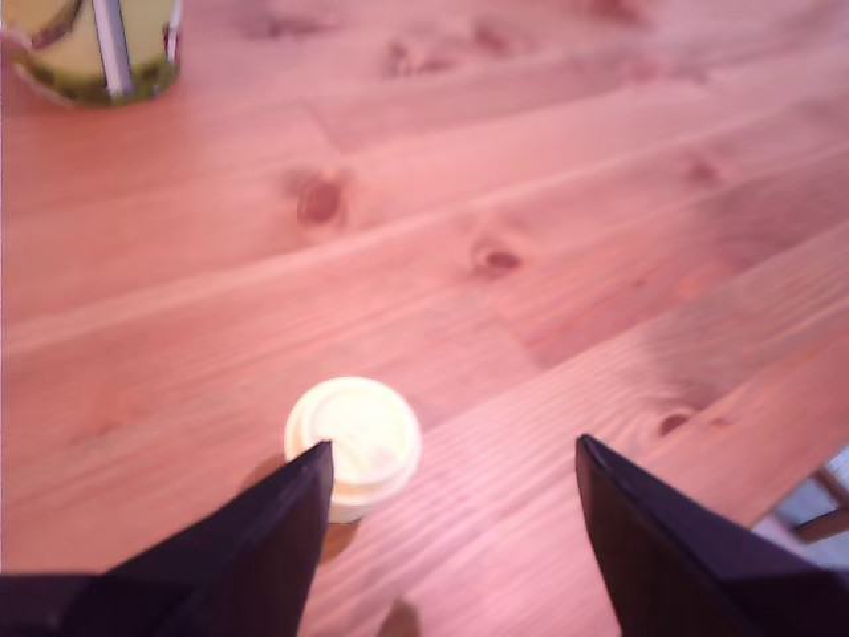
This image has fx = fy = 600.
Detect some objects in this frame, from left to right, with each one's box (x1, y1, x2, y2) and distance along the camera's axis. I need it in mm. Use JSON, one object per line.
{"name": "yellow cup", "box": [3, 0, 182, 106], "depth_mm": 242}
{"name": "white round bottle cap", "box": [284, 377, 421, 523], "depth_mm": 166}

